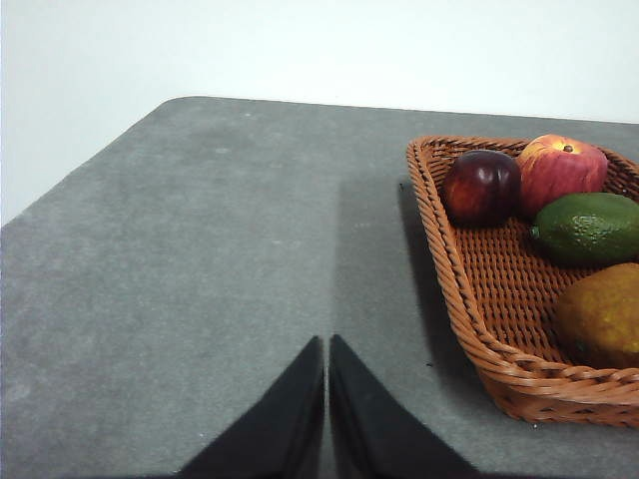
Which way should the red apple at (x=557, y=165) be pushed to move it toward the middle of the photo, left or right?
Left
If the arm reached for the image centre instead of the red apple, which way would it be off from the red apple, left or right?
Left
